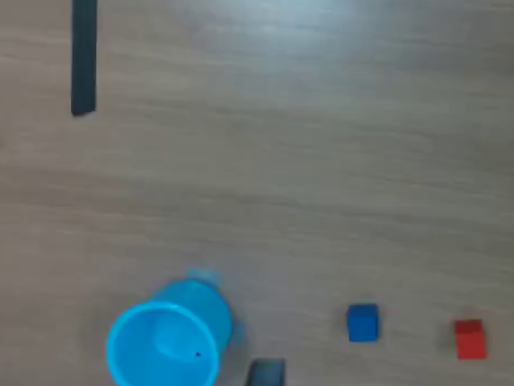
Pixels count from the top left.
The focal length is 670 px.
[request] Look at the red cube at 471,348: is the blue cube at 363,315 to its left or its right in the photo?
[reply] left
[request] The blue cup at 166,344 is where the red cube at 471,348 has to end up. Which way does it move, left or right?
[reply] left
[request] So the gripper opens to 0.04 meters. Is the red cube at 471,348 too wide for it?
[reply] No.
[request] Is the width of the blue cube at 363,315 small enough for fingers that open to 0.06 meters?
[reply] Yes.
